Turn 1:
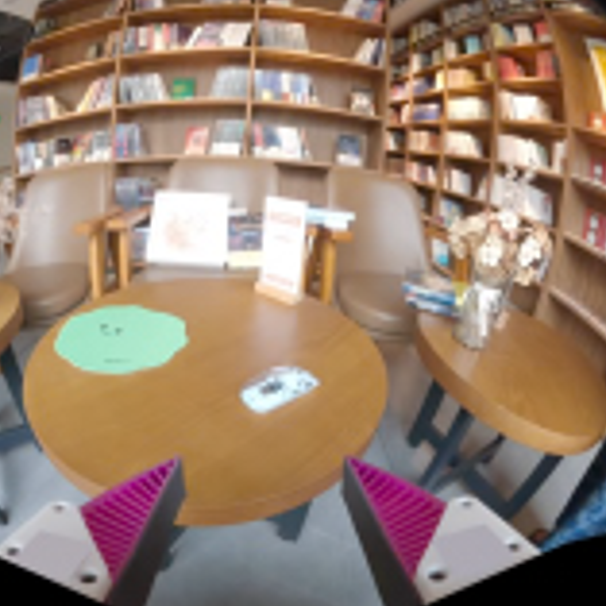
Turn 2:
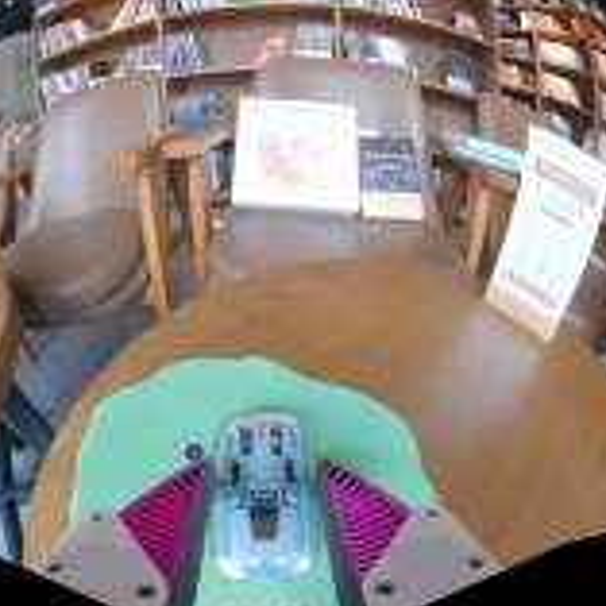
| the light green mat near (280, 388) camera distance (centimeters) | 25 |
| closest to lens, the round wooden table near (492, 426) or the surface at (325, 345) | round wooden table near (492, 426) |
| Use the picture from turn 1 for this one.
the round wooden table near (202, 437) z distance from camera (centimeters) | 36 |
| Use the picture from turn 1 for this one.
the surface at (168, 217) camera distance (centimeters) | 117 |
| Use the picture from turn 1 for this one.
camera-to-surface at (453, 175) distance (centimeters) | 284 |
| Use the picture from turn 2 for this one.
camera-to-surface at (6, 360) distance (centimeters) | 27 |
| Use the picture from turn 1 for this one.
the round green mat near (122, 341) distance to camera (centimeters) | 51 |
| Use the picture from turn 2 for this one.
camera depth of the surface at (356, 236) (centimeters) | 68 |
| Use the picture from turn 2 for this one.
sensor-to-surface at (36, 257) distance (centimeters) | 61 |
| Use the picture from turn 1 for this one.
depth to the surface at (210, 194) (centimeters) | 121 |
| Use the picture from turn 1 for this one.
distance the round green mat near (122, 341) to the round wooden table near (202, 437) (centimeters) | 26 |
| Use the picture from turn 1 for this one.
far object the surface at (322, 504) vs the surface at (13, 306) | surface at (322, 504) |
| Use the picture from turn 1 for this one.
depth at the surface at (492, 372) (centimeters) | 58 |
